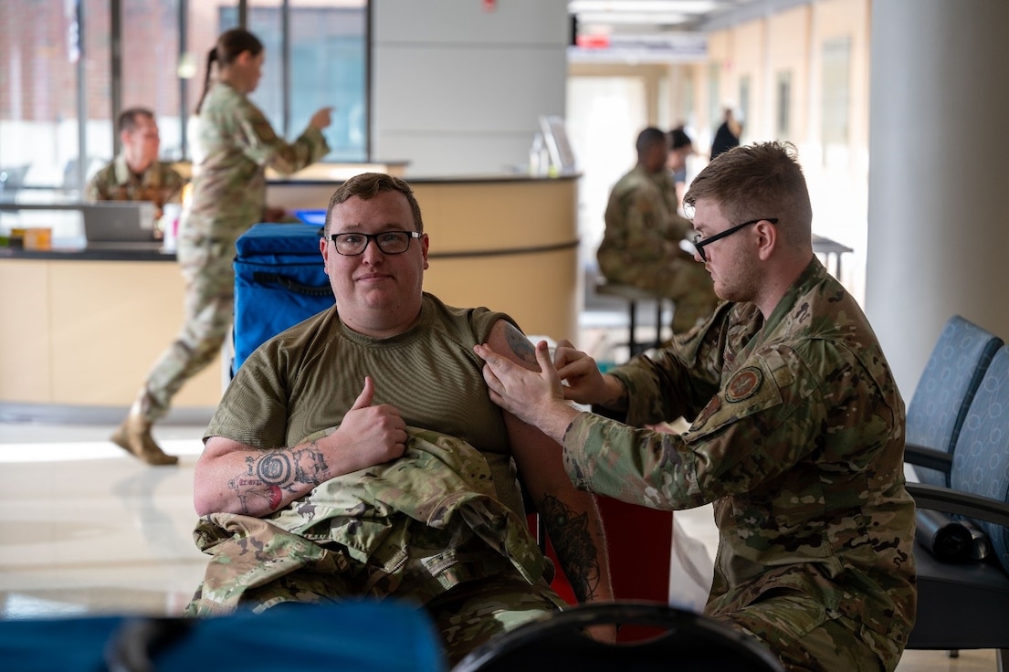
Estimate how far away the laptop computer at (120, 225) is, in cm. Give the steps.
Opposite edges: (83, 221), (156, 221)
Actual size: about 35.2 cm
Size in pixels = 156 - 83 = 73 px
Focal length: about 1170 px
Distance from the camera = focal length * actual size / size in pixels = 1170 * 35.2 / 73 = 564.2 cm
